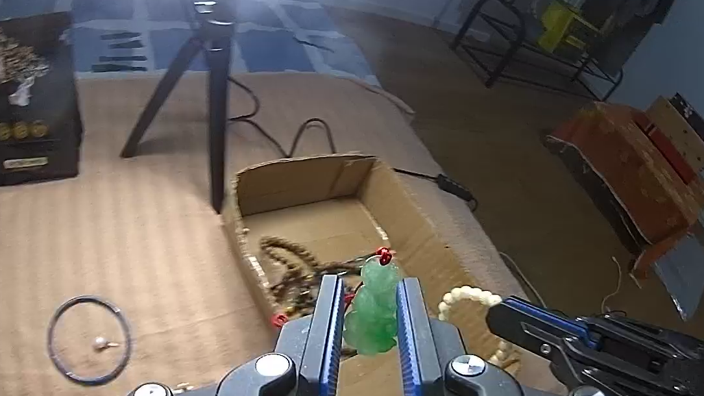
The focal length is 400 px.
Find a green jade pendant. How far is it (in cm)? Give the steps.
Location: (374, 320)
Opposite edges: (368, 355), (378, 255)
Span in the image = sqrt((378 - 368)^2 + (355 - 255)^2) = 100 px
True span ≈ 3.1 cm
Depth = focal length * true span / span in the image = 400 * 3.1 / 100 = 12.4 cm
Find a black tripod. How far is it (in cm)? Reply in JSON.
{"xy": [217, 83], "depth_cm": 31.6}
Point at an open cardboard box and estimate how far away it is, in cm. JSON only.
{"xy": [301, 180], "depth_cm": 38.4}
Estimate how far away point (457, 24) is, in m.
2.151
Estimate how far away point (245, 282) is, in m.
0.329
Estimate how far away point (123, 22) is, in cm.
52.5
